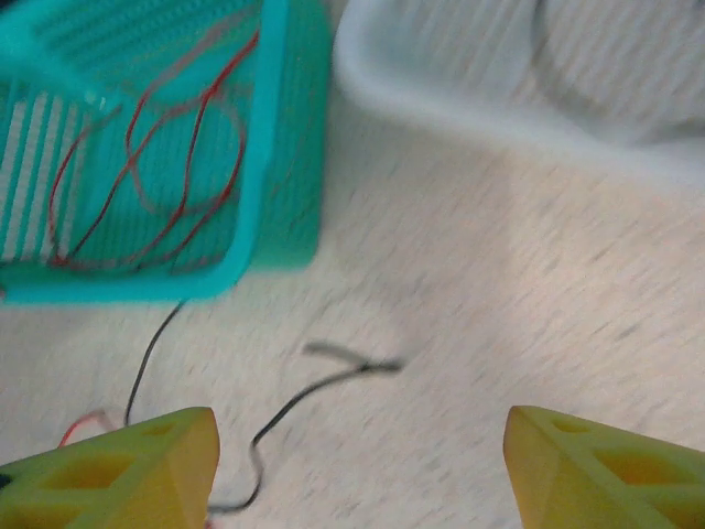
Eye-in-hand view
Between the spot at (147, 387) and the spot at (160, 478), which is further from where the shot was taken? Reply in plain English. The spot at (147, 387) lies farther out.
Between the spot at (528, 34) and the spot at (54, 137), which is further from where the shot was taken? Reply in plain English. The spot at (54, 137) lies farther out.
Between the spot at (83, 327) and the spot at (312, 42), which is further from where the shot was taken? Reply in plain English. The spot at (83, 327) lies farther out.
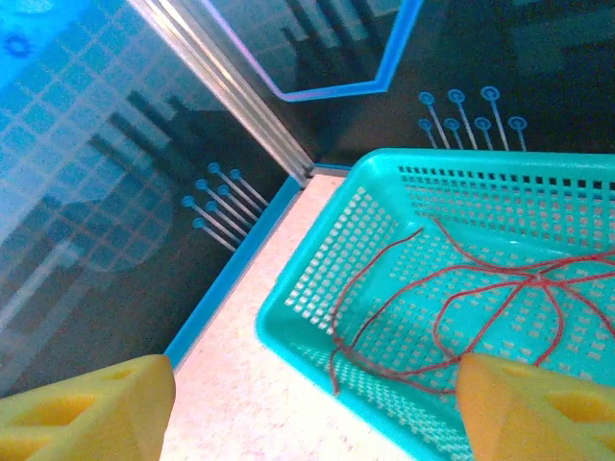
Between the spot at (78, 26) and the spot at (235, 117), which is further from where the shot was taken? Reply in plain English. The spot at (235, 117) lies farther out.
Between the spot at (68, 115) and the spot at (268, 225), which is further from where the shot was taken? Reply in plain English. The spot at (268, 225) lies farther out.
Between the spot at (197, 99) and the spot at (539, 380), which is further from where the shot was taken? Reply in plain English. The spot at (197, 99) lies farther out.
